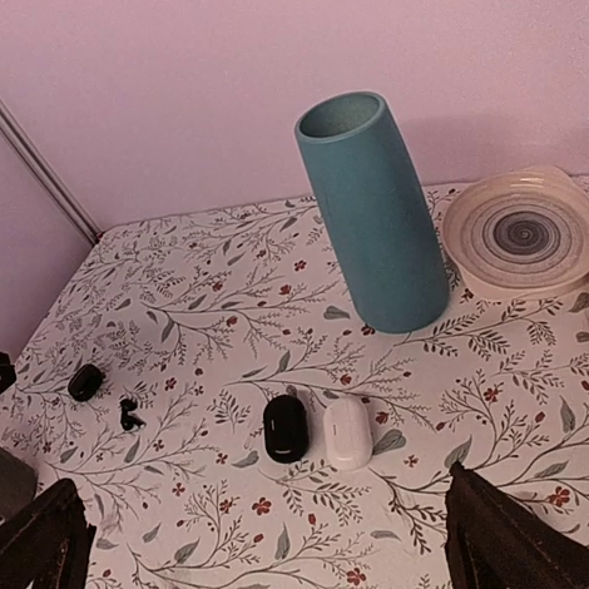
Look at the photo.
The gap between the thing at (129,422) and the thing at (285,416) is 16.6 cm.
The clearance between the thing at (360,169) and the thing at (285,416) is 9.8 cm.
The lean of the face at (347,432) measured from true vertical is 85 deg.
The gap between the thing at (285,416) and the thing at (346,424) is 1.7 cm.
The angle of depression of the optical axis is 43 deg.
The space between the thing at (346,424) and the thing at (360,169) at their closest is 7.4 cm.
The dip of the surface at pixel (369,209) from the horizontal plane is 87 deg.
